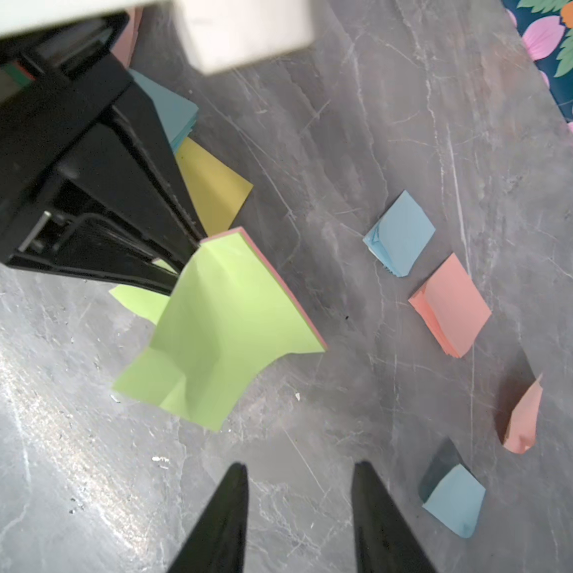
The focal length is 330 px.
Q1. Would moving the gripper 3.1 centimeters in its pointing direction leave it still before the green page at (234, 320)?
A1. Yes.

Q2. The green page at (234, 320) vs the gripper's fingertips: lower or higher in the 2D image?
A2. Higher.

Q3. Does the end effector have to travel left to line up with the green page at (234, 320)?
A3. Yes.

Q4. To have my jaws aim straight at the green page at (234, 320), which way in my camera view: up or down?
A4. Up.

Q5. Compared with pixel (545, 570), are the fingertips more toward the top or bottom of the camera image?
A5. Top.

